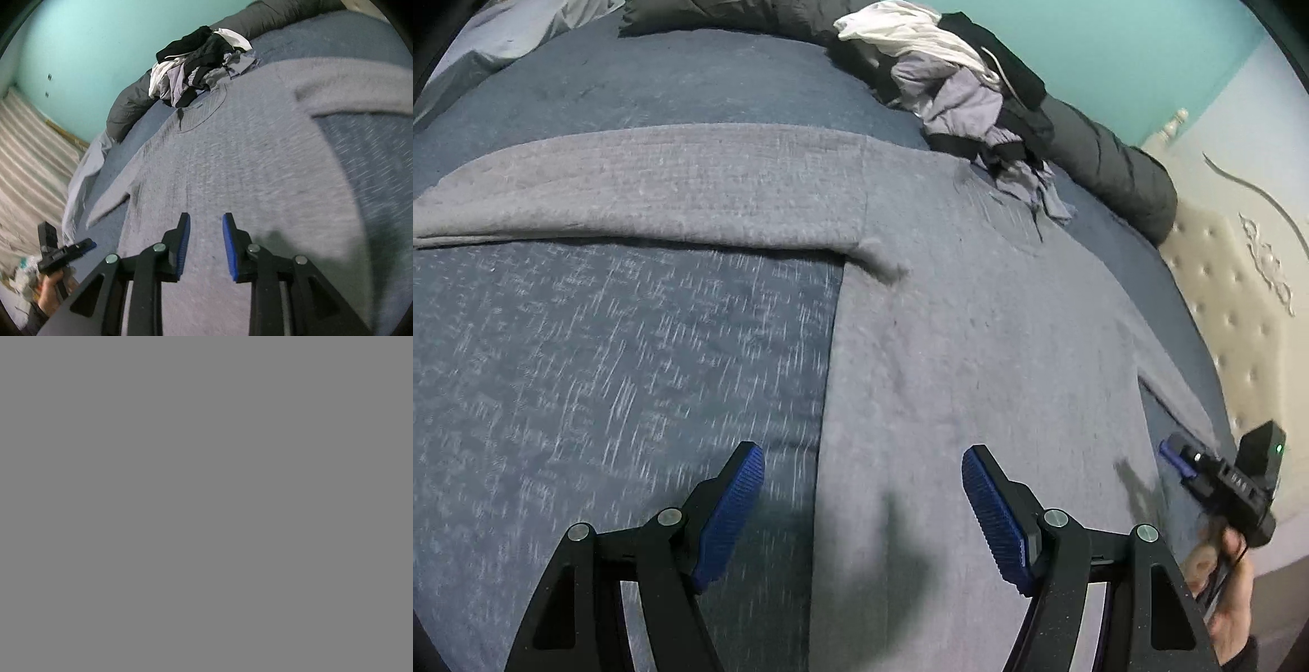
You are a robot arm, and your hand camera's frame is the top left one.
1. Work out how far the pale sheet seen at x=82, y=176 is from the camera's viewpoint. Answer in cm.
about 96.6 cm
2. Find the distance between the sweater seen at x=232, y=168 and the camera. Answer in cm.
about 22.6 cm
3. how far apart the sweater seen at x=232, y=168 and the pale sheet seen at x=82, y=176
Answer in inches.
about 49.3 in
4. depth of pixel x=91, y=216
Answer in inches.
about 22.9 in
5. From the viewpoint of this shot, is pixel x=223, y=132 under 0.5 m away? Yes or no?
yes
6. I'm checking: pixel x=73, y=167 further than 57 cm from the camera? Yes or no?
yes
